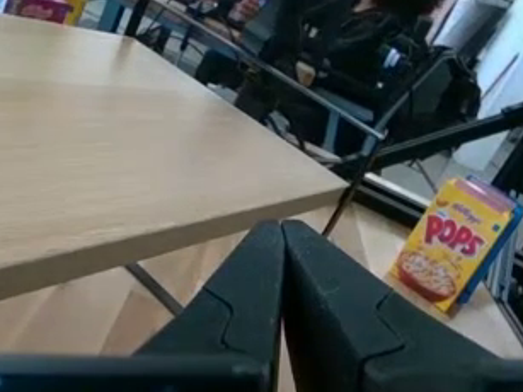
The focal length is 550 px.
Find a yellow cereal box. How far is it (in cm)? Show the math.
Location: (460, 230)
Edges: (421, 294), (490, 189)
Apparent size = sqrt((490 - 421)**2 + (294 - 189)**2) = 126 px
Actual size ~ 13.9 cm
Distance from the camera = focal length * actual size / apparent size = 550 * 13.9 / 126 = 60.7 cm
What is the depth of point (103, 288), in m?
0.38
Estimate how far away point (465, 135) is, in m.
0.75
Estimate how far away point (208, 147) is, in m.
0.30
